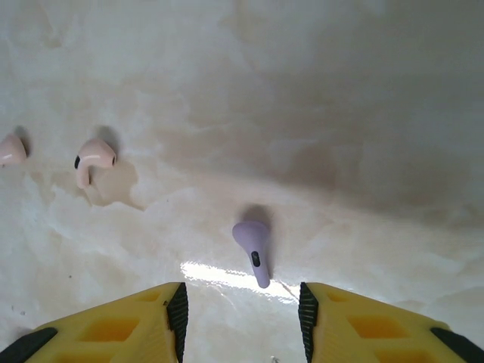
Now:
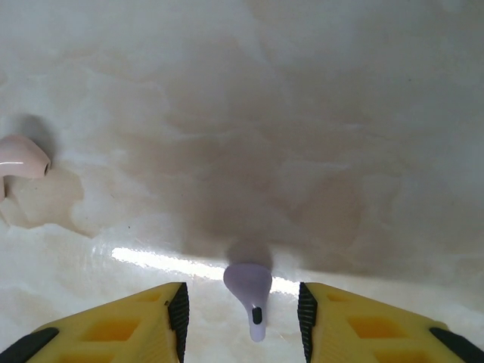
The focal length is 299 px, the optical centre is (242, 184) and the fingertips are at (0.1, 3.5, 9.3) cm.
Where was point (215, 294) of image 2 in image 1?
[229, 250]
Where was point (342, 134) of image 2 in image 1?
[311, 116]
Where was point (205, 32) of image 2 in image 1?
[208, 55]
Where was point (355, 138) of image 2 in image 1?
[322, 118]
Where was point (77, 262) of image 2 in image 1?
[134, 229]
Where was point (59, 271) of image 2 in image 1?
[122, 237]
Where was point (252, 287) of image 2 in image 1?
[253, 238]
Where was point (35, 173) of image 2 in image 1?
[107, 163]
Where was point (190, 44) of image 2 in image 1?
[199, 64]
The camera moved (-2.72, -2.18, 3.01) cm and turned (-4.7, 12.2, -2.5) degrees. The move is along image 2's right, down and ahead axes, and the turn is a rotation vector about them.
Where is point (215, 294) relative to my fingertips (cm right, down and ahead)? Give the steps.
In image 1: (229, 250)
Lens distortion: small
With the camera's turn undone = (229, 250) rotated by (4.7, -12.2, 2.5) degrees = (162, 224)
Disparity in y = 224 - 294 = -70 px
Pixels from centre = 224 - 184 = 40 px
Depth = (focal length * move down - pixels from centre * move ahead) / disparity = (299 * (-2.18) - 40 * 3.01) / (-70) = (-651.82 - 120.4) / (-70) = -772.22 / (-70) = 11.0 cm
Right of the camera = (x - centre x) * depth / focal length = (215 - 242) * 11.0 / 299 = -1.0 cm
Down from the camera = (y - centre y) * depth / focal length = (294 - 184) * 11.0 / 299 = 4.0 cm
From the fingertips = (right, down, depth) - fingertips = (-1.0, 4.0, 11.0) - (0.1, 3.5, 9.3) = (-1.1, 0.5, 1.7) cm
Between the fingers? maybe
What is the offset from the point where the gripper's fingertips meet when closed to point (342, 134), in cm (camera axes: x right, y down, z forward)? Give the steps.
In image 1: (311, 116)
Lens distortion: small
With the camera's turn undone = (311, 116) rotated by (4.7, -12.2, 2.5) degrees = (250, 94)
Disparity in x = 250 - 342 = -92 px
Pixels from centre = 250 - 242 = 8 px
Depth = (focal length * move right - pixels from centre * move ahead) / disparity = (299 * (-2.72) - 8 * 3.01) / (-92) = (-813.28 - 24.08) / (-92) = -837.36 / (-92) = 9.1 cm
Right of the camera = (x - centre x) * depth / focal length = (342 - 242) * 9.1 / 299 = 3.0 cm
Down from the camera = (y - centre y) * depth / focal length = (134 - 184) * 9.1 / 299 = -1.5 cm
From the fingertips = (right, down, depth) - fingertips = (3.0, -1.5, 9.1) - (0.1, 3.5, 9.3) = (2.9, -5.0, -0.2) cm
Between the fingers? no
